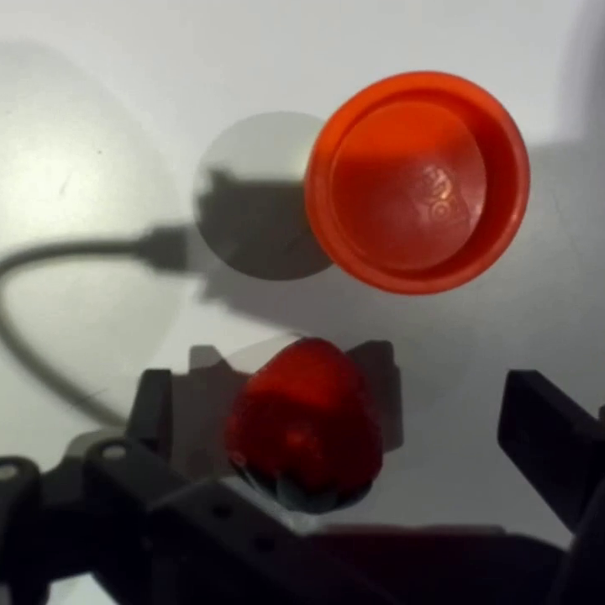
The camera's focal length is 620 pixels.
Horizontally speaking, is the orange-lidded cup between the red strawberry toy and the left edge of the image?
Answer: no
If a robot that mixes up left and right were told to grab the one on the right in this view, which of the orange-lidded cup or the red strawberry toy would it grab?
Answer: the red strawberry toy
